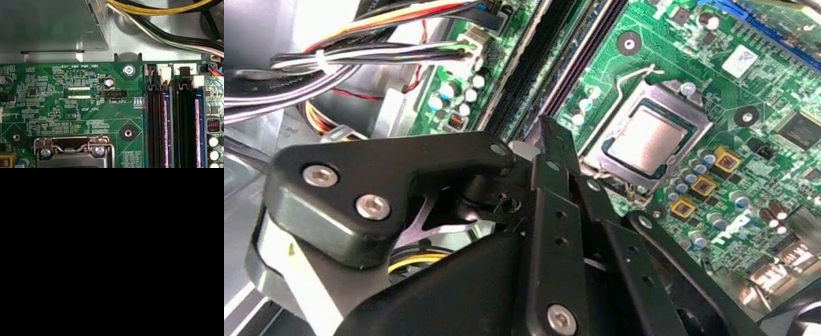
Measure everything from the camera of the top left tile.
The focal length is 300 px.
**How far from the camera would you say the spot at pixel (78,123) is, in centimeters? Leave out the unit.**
21.1

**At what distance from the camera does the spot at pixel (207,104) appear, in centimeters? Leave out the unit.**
20.7

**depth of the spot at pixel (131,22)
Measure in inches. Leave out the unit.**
8.6

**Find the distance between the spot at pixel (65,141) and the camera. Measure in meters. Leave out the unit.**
0.209

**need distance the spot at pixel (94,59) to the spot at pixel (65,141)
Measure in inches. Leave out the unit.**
2.3

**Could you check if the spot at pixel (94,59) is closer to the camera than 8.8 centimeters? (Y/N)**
N

